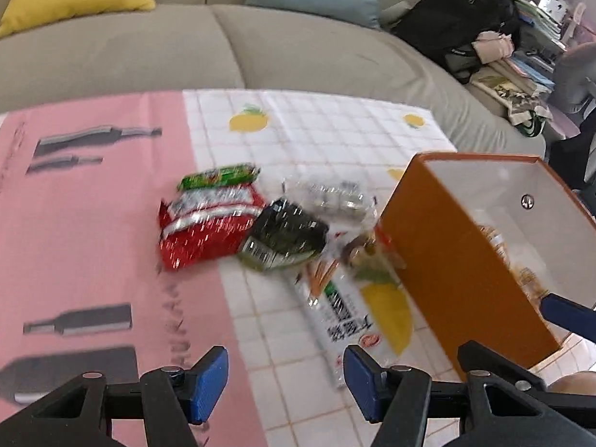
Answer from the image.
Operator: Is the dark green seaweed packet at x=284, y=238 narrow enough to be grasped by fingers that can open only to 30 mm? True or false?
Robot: false
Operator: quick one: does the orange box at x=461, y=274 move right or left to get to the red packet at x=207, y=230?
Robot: left
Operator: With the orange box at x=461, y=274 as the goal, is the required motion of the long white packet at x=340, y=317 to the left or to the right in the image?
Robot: right
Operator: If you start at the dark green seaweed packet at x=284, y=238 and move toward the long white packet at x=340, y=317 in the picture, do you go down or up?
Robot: down
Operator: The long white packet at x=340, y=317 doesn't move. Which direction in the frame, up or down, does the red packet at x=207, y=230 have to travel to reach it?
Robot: down
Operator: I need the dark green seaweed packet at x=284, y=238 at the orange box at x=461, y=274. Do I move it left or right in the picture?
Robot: right
